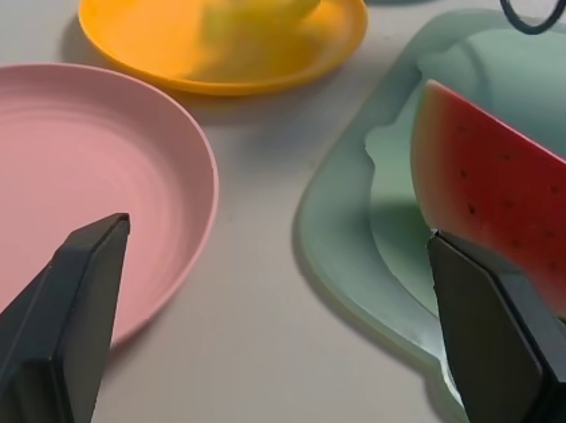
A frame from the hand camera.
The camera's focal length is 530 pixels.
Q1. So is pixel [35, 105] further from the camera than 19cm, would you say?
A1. Yes

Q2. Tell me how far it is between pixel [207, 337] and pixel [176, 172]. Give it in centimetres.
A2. Around 8.9cm

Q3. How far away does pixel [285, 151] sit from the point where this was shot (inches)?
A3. Around 11.7in

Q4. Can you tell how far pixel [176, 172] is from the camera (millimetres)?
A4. Around 263mm

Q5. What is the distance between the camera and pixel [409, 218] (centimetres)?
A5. Around 26.2cm

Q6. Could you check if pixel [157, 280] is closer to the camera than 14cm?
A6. No

